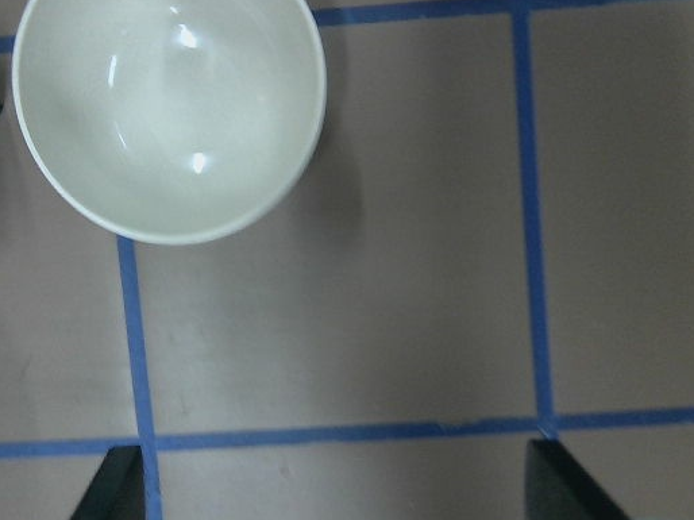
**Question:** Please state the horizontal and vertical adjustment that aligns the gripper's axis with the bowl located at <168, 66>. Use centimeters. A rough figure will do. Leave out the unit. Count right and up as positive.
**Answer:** [-8, 13]

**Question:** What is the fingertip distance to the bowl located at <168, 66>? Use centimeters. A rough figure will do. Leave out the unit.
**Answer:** 27

